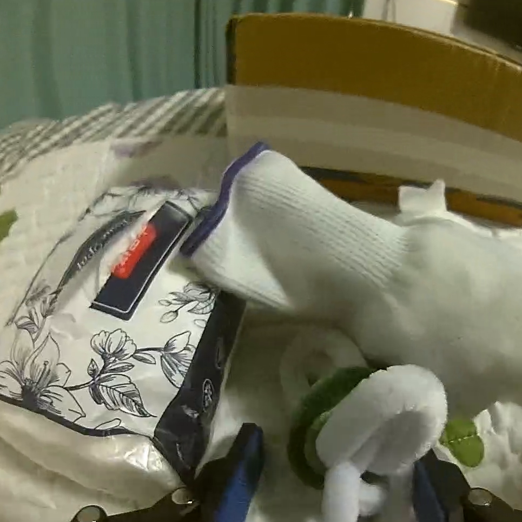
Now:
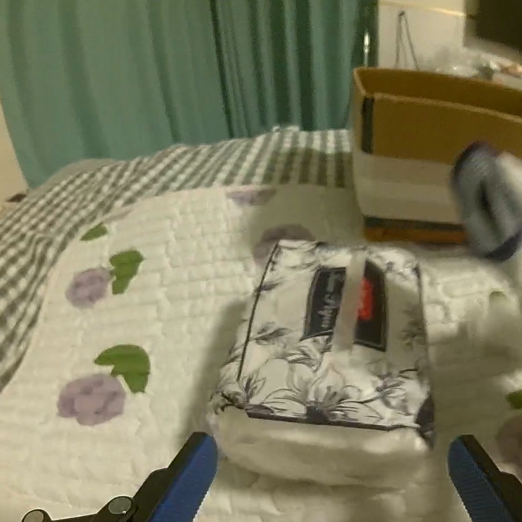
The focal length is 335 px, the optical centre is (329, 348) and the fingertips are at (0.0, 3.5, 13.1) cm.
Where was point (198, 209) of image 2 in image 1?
[79, 163]
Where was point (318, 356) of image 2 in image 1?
[40, 321]
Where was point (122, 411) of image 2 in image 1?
out of view
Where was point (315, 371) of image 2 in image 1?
[34, 341]
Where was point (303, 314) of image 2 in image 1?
[66, 268]
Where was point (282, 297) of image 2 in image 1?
[65, 249]
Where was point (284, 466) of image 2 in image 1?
[35, 455]
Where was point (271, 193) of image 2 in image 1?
[155, 144]
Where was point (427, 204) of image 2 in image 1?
[307, 144]
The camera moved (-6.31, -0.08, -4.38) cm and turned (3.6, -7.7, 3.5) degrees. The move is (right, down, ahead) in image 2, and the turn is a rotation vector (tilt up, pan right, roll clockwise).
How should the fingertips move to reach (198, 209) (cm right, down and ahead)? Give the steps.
Same point in image 1: (79, 163)
Lens distortion: too large to triangulate
Depth by eye ≈ 24.8 cm
Right of the camera ≈ -11.0 cm
Down from the camera ≈ -11.7 cm
From the fingertips = (right, down, depth) − fingertips = (-11.0, -11.7, 24.8) − (0.0, 3.5, 13.1) = (-11.0, -15.2, 11.7) cm
Between the fingers? no
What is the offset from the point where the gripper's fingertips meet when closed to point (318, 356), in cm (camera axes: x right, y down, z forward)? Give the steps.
Same point in image 1: (40, 321)
Lens distortion: too large to triangulate
Depth by eye ≈ 12.2 cm
Right of the camera = (x − centre x) × depth ÷ focal length = (318 − 329) × 12.2 ÷ 335 = -0.4 cm
Down from the camera = (y − centre y) × depth ÷ focal length = (356 − 348) × 12.2 ÷ 335 = 0.3 cm
From the fingertips = (right, down, depth) − fingertips = (-0.4, 0.3, 12.2) − (0.0, 3.5, 13.1) = (-0.4, -3.2, -0.9) cm
Between the fingers? no
